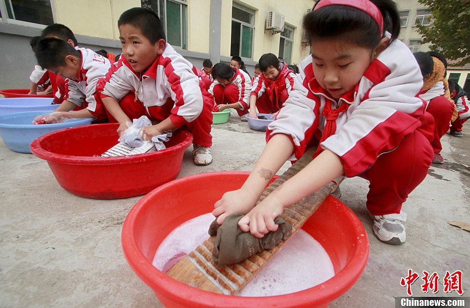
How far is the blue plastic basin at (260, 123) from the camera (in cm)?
264.9
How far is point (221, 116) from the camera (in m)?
2.97
